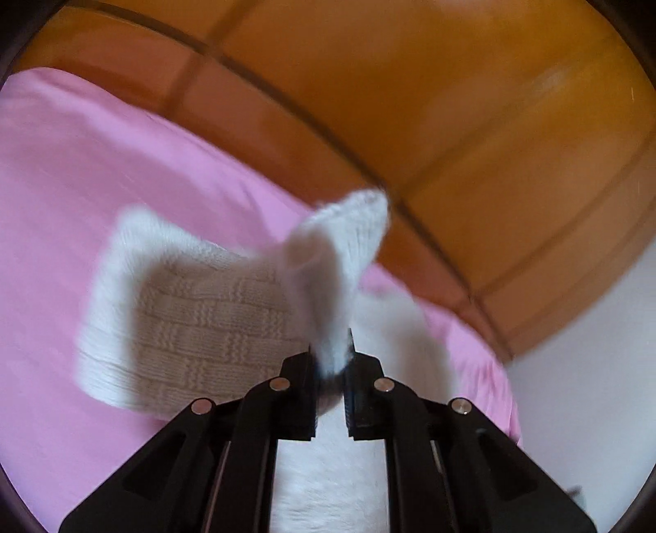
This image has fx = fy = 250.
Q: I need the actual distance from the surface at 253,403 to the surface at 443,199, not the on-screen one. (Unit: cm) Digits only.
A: 48
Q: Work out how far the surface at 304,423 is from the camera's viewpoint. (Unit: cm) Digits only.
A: 6
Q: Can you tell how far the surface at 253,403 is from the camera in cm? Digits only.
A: 6
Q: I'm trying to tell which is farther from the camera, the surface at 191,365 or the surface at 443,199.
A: surface at 443,199
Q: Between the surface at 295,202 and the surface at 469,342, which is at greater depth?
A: surface at 469,342
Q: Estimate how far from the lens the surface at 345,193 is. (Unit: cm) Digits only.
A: 42
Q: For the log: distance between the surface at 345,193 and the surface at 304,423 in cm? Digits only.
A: 41
